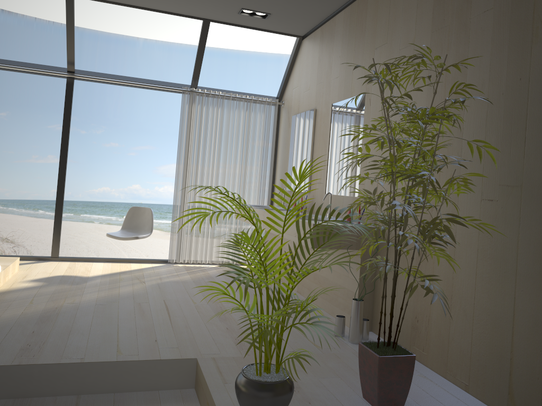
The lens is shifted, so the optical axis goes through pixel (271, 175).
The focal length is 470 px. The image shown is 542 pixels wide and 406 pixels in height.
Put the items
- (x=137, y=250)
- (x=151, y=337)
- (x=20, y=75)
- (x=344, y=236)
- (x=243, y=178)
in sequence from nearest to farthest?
1. (x=151, y=337)
2. (x=344, y=236)
3. (x=243, y=178)
4. (x=20, y=75)
5. (x=137, y=250)

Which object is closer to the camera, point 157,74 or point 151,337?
point 151,337

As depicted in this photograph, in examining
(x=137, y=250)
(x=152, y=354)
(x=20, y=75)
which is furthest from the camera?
(x=137, y=250)

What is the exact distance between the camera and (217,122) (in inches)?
221

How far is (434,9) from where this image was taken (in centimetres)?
306

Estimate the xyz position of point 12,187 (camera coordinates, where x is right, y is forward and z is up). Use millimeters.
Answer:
(-7676, 13909, -387)

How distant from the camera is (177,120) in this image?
51.2 ft

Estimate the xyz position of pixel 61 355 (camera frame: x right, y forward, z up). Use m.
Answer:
(-1.15, 2.57, -0.99)

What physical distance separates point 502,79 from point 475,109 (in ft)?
0.74

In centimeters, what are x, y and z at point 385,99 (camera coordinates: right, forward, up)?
(55, 224, 36)

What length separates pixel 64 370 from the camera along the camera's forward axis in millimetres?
2470

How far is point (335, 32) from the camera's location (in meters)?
4.52

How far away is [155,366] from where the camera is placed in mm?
2613

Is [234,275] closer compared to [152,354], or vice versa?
[152,354]

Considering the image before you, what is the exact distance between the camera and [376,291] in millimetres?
3446

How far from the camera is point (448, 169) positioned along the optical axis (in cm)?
279

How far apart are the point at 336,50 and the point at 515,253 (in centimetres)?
277

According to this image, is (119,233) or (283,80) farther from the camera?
(283,80)

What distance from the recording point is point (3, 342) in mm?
2701

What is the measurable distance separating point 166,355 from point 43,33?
14.2m

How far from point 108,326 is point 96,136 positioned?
42.2 ft

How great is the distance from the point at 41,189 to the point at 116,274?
36.2 ft

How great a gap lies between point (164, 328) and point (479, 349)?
1.95 metres
